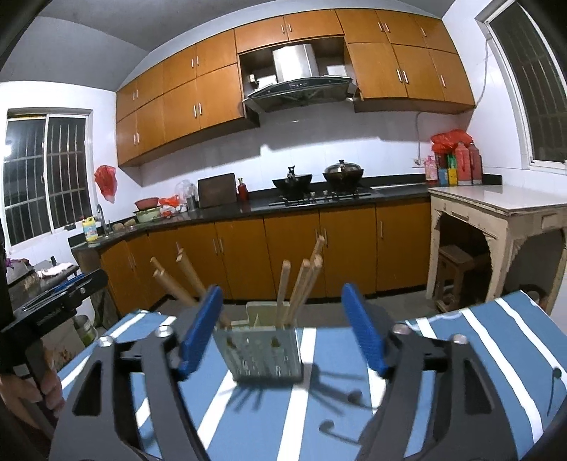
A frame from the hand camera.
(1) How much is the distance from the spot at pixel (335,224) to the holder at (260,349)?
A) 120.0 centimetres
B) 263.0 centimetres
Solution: A
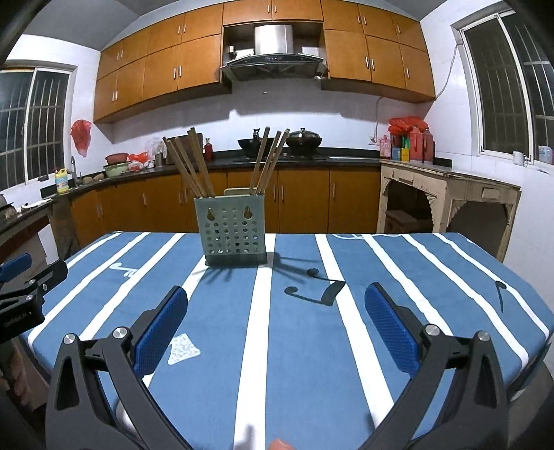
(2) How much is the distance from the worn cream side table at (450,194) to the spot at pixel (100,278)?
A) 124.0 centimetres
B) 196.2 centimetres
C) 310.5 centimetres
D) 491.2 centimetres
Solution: A
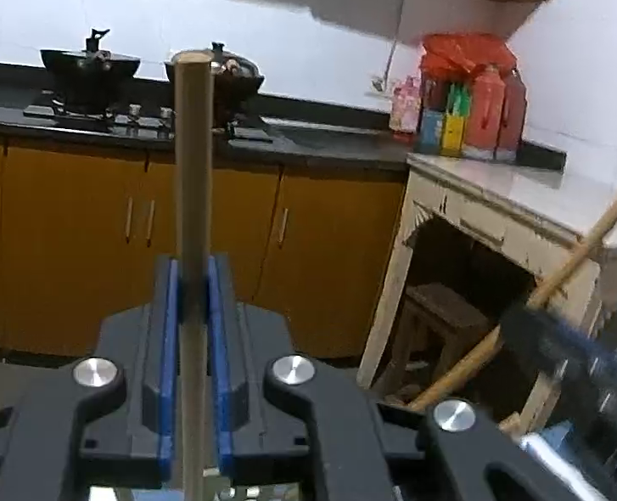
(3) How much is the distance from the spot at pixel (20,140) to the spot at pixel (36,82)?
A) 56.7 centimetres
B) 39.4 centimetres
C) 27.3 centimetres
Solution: A
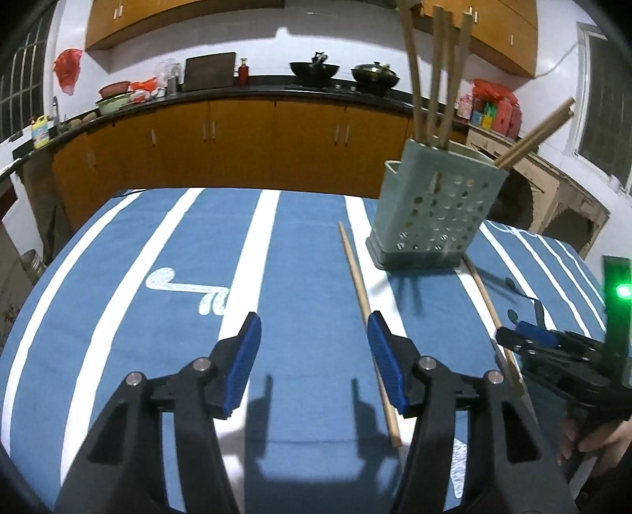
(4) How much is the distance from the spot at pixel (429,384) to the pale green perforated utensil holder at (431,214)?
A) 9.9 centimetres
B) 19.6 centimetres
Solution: B
